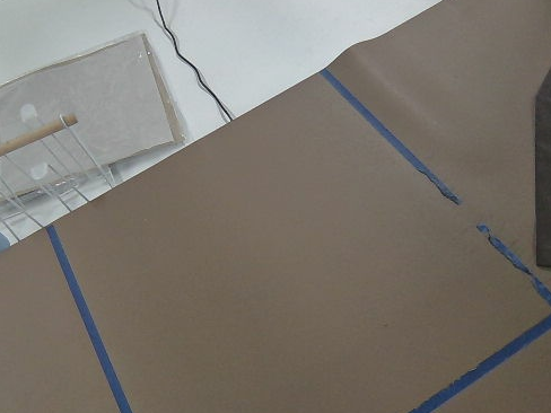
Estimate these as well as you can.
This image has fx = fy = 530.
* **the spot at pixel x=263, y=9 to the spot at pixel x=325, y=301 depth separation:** 39.9cm
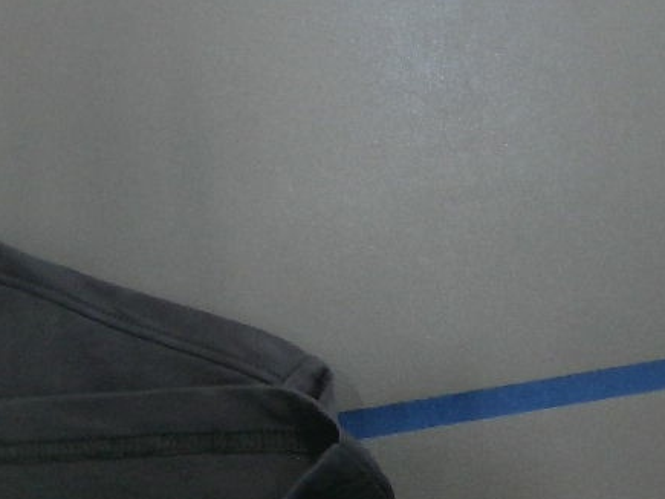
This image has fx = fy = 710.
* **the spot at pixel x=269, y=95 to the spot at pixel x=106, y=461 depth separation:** 4.1cm
